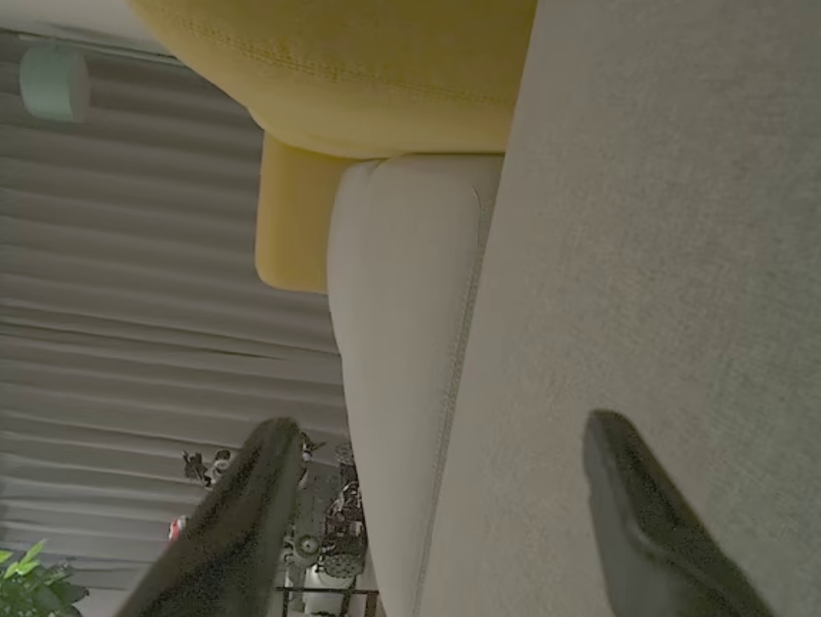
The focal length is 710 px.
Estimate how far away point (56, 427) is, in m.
3.902
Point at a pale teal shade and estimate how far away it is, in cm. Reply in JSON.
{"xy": [53, 70], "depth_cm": 288.8}
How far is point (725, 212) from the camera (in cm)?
19.2
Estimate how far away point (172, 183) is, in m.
3.598
